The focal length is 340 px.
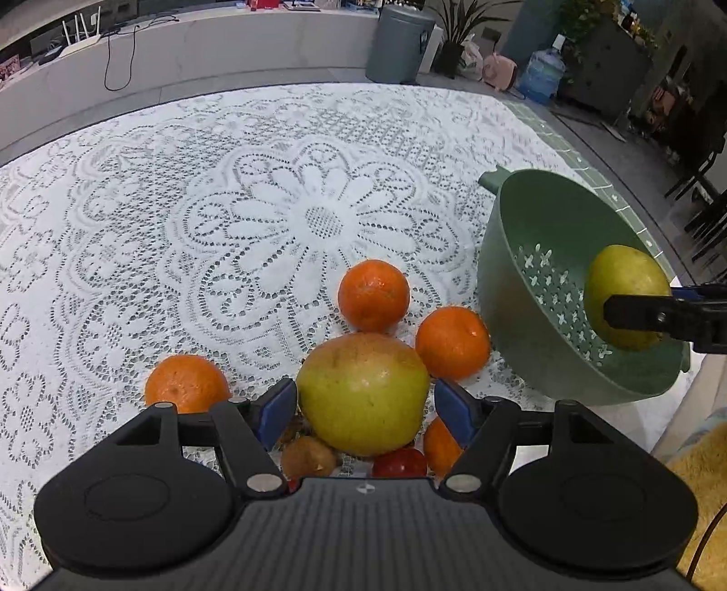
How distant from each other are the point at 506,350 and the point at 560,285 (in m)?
0.138

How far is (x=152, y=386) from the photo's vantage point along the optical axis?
140 mm

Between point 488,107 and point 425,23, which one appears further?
point 425,23

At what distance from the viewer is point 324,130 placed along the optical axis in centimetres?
33.5

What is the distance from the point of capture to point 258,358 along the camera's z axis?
0.196m

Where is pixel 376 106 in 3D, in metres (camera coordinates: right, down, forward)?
(0.015, -0.257, 0.390)

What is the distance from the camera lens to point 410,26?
1092 mm

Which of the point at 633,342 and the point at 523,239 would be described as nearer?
the point at 633,342

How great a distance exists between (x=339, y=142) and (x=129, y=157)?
0.225m

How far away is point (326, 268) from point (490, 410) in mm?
166

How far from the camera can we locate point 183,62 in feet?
3.356

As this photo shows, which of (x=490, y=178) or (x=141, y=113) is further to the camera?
(x=141, y=113)

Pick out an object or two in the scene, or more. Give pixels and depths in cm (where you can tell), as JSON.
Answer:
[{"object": "green colander", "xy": [509, 255], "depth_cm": 16.9}, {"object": "brown kiwi", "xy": [309, 457], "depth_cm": 15.2}, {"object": "white lace cloth", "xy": [136, 227]}, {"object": "small red fruit", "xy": [400, 463], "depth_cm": 15.8}, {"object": "apple", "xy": [364, 393], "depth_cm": 14.5}]

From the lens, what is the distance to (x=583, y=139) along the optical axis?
175.6 centimetres

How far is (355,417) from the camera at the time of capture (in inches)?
5.68

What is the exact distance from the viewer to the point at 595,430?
7.3 centimetres

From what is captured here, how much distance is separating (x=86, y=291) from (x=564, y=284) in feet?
1.351

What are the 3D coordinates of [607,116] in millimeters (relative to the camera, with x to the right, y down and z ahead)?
(2369, -1825, 2292)
